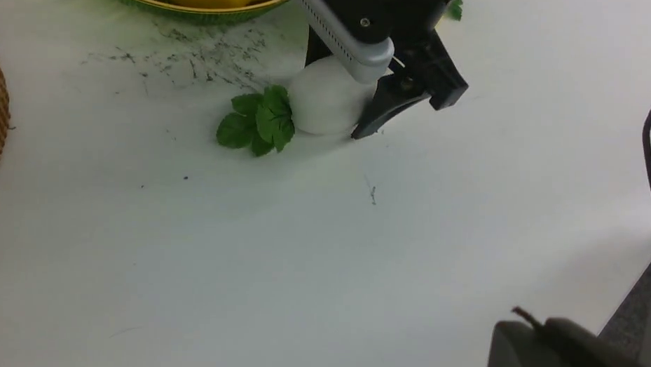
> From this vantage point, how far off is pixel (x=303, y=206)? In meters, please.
0.460 metres
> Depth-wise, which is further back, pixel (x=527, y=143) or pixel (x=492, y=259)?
pixel (x=527, y=143)
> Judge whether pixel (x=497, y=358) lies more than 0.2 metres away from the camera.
no
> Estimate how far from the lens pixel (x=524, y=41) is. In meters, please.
0.632 metres
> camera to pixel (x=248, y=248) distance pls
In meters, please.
0.426 metres
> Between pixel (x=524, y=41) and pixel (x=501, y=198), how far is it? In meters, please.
0.194 metres
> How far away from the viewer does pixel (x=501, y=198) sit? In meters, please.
0.517 metres
